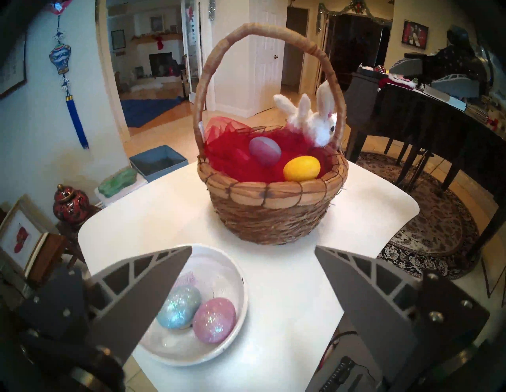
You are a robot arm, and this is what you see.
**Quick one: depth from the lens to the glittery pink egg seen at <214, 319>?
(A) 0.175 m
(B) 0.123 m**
A

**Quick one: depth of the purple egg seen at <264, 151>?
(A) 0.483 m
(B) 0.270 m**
B

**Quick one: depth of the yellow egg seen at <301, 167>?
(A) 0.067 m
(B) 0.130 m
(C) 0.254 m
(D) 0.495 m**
C

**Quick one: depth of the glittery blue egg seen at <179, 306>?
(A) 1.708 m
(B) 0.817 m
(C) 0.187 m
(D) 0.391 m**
C

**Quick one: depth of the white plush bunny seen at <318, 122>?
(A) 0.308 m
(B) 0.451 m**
A

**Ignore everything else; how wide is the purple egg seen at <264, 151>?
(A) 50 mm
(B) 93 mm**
A

